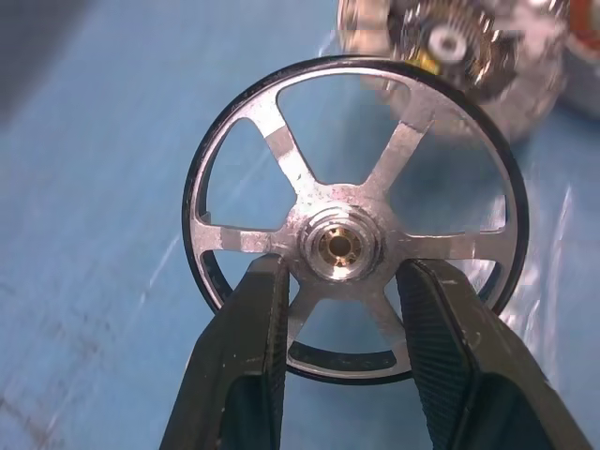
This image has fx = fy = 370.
- Estimate the camera's range to the spot at 317,222. (Unit: centimetres)
- About 9.1 centimeters.
- depth of the spot at 124,171
(Unit: centimetres)
- 23.6 centimeters, roughly.
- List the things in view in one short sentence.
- A spoked metal wheel, two dark gripper fingers and a blurry mechanical assembly with gears are on or above a blue surface.
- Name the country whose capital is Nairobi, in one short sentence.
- Nairobi is the capital of Kenya.
- Is the spot at 369,417 or is the spot at 366,247 the farther one from the camera?
- The more distant is the spot at 369,417.
- Check which of the spot at 578,376 and the hub at 349,246 is farther from the camera.
- It would be the spot at 578,376.
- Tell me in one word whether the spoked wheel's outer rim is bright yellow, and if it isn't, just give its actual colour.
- Black
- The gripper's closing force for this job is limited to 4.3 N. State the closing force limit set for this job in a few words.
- 4.3 N
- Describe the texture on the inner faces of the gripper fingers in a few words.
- Fine parallel ridges
